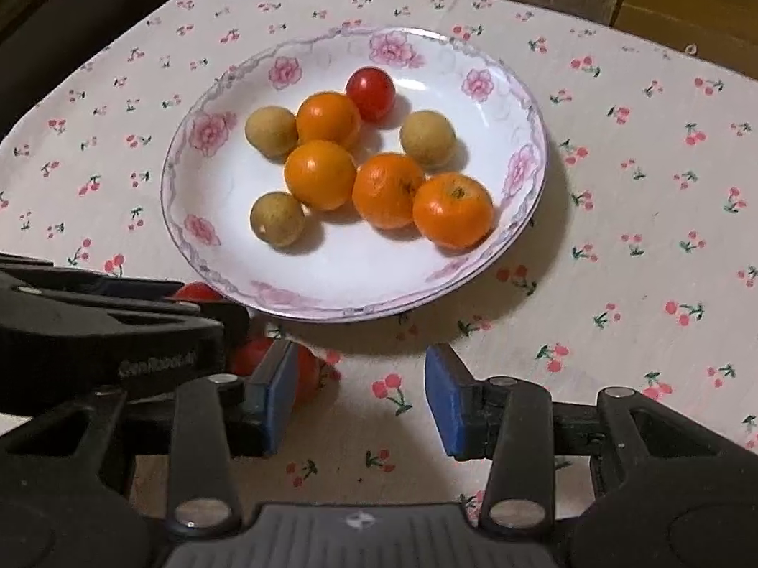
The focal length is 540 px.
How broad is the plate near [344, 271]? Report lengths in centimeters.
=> approximately 17.9cm
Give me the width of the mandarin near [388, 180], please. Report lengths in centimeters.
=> approximately 2.7cm
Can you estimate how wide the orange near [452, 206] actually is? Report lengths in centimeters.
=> approximately 3.3cm
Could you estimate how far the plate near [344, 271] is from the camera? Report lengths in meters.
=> approximately 0.240m
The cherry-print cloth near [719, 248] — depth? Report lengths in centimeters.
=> approximately 21.9cm
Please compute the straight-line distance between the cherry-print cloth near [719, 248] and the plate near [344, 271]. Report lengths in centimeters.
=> approximately 18.4cm
